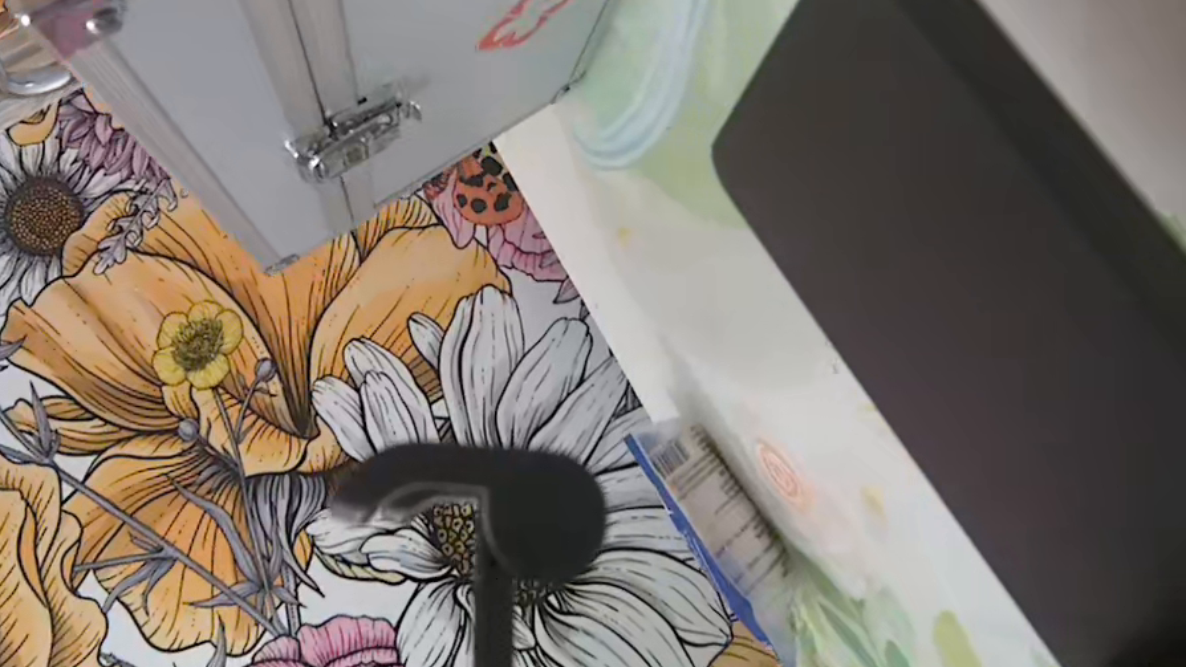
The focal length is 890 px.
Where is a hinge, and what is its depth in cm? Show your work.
Position in the image: (362, 130)
Opposite edges: (298, 168), (413, 102)
Size in pixels = sqrt((413 - 298)^2 + (168 - 102)^2) = 133 px
Real size: about 3.7 cm
Depth = focal length * real size / size in pixels = 890 * 3.7 / 133 = 24.8 cm
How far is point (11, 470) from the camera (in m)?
0.613
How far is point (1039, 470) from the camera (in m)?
0.134
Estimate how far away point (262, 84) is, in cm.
20.4
